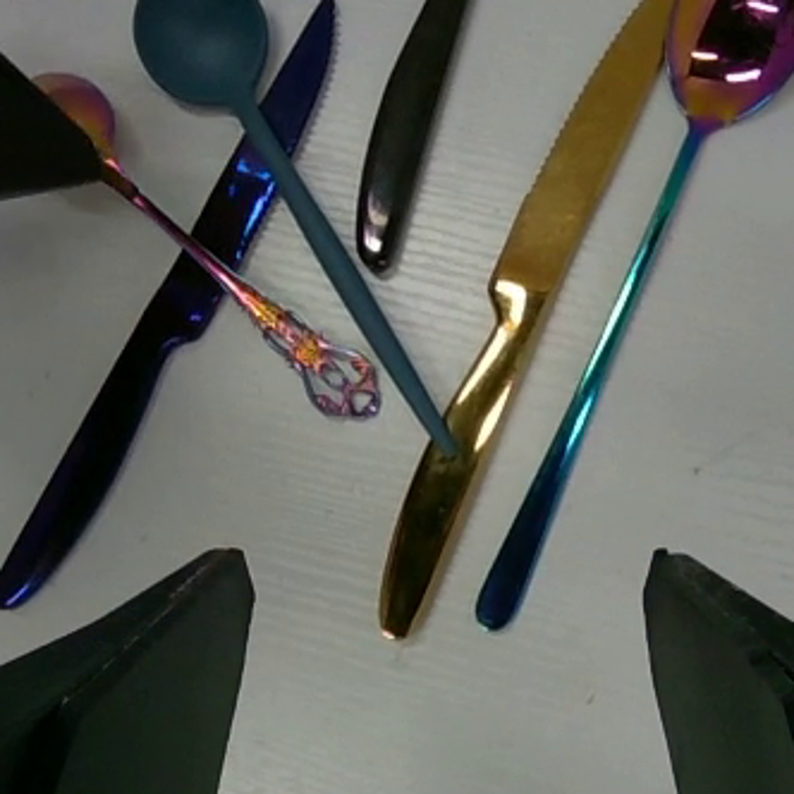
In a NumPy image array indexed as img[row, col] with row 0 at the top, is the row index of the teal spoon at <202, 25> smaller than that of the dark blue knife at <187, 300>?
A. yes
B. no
A.
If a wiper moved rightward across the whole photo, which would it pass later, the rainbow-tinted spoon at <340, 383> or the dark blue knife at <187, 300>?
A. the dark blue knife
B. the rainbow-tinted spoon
B.
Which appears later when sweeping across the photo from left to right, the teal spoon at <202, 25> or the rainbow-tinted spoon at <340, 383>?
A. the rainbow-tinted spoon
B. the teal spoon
A.
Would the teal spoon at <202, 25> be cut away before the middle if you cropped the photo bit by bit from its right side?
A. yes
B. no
B.
